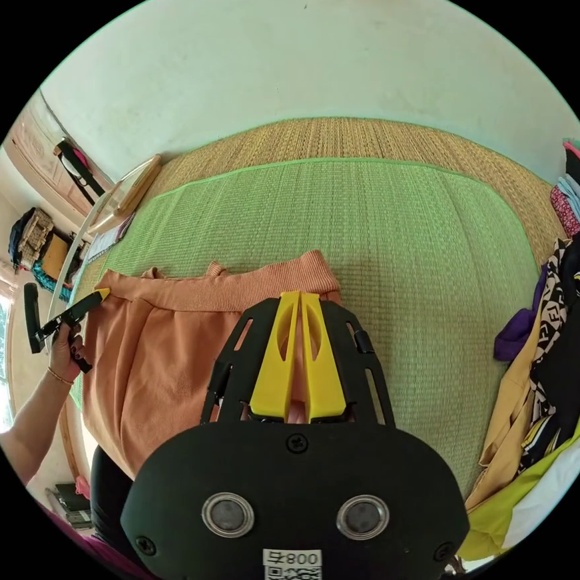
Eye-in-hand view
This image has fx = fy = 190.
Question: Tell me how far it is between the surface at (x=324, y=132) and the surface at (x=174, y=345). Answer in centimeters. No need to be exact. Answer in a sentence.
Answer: They're about 64 centimeters apart.

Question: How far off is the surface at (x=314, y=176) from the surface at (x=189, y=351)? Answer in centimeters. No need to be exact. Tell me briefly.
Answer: Around 41 centimeters.

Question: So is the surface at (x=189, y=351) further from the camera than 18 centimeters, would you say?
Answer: yes

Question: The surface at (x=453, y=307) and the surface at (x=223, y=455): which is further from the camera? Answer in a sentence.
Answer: It's the surface at (x=453, y=307).

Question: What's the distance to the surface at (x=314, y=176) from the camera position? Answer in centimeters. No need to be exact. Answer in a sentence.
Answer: It's roughly 36 centimeters from the lens.

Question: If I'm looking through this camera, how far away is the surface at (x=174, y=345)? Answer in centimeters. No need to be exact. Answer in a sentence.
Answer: The depth is 25 centimeters.

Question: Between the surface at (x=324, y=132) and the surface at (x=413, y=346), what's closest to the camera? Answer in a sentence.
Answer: It looks like the surface at (x=413, y=346) is nearer.

